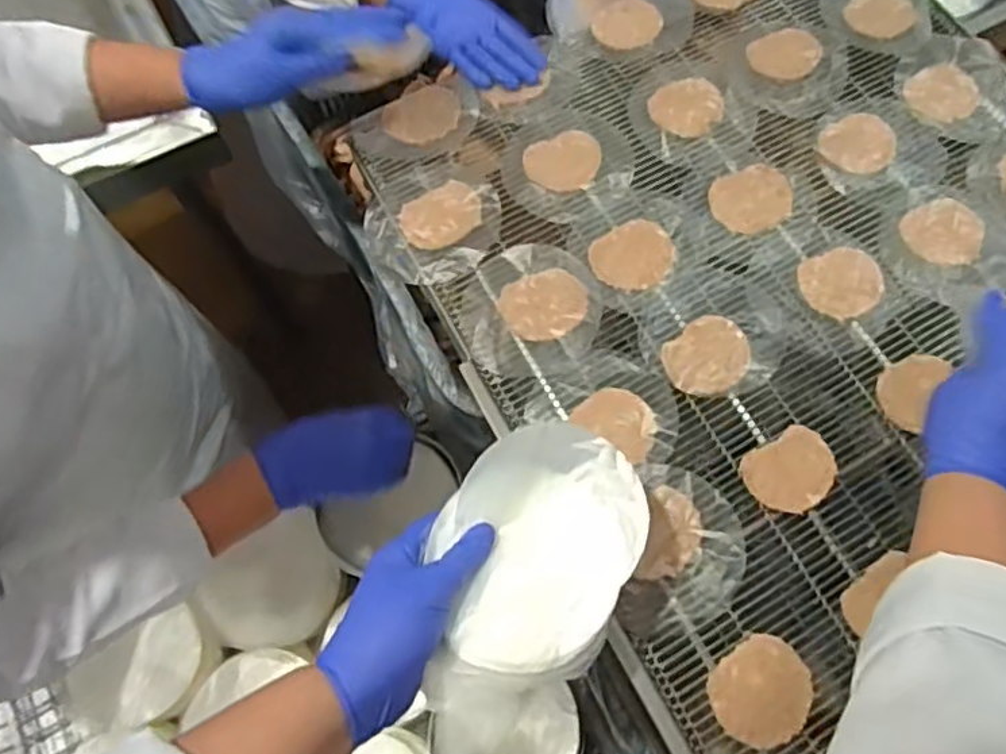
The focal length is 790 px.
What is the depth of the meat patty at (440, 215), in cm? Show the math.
Endpoints: (400, 235), (481, 198)
Real size ≈ 7.9 cm
Size in pixels = sqrt((481 - 400)^2 + (235 - 198)^2) = 89 px
Distance from the camera = focal length * real size / size in pixels = 790 * 7.9 / 89 = 70.1 cm
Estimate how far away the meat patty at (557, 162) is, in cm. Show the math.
Endpoints: (521, 159), (602, 159)
Real size ≈ 7.5 cm
Size in pixels = 602 - 521 = 81 px
Distance from the camera = focal length * real size / size in pixels = 790 * 7.5 / 81 = 73.1 cm
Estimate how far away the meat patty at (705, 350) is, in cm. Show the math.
Endpoints: (659, 356), (751, 356)
Real size ≈ 7.6 cm
Size in pixels = 751 - 659 = 92 px
Distance from the camera = focal length * real size / size in pixels = 790 * 7.6 / 92 = 65.3 cm
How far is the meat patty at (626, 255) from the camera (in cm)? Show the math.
Endpoints: (586, 255), (676, 255)
Real size ≈ 7.9 cm
Size in pixels = 676 - 586 = 90 px
Distance from the camera = focal length * real size / size in pixels = 790 * 7.9 / 90 = 69.3 cm
